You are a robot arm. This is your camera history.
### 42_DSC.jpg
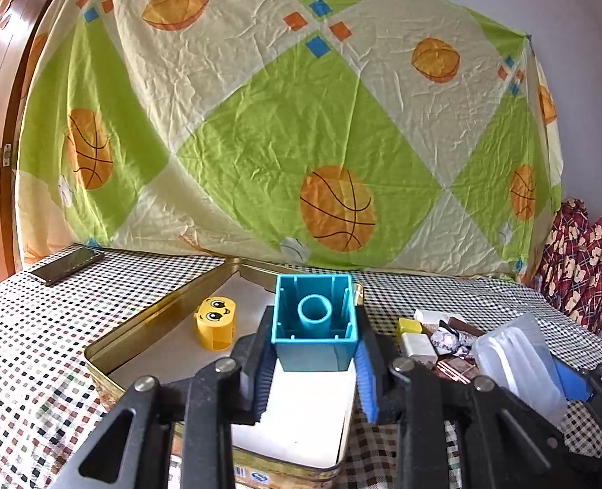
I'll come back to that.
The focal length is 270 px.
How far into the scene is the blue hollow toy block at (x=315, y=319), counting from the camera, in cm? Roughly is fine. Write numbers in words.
eleven centimetres

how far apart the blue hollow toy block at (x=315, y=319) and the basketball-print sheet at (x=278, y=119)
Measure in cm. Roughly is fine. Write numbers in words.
forty-one centimetres

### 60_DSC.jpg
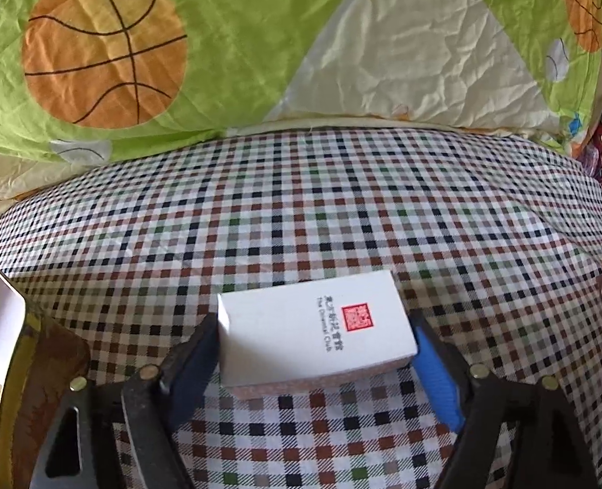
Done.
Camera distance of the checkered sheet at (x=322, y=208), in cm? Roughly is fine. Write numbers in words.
eighteen centimetres

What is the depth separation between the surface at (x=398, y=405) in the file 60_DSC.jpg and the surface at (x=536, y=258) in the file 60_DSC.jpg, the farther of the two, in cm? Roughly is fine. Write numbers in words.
five centimetres

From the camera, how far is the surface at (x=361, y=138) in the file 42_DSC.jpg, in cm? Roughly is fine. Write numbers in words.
forty-seven centimetres

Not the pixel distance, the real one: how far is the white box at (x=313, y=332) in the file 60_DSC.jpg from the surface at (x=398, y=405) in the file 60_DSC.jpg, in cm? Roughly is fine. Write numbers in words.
five centimetres

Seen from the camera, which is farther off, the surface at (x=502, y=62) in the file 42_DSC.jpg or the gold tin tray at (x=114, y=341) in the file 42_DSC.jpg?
the surface at (x=502, y=62) in the file 42_DSC.jpg

